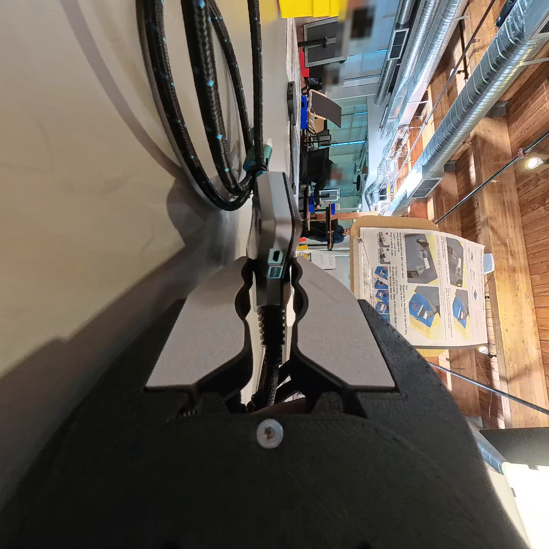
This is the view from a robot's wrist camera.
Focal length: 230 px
How far off is the surface at (x=1, y=411) from whoever took this picture (inches)? Roughly is fine. Digits only. 2
Estimate the camera's range to the surface at (x=116, y=297). Give it in inches. Roughly is fine. Digits only. 3
How far do you reckon the surface at (x=56, y=106) is from the surface at (x=326, y=489) (inches)? Roughly is fine. Digits only. 4
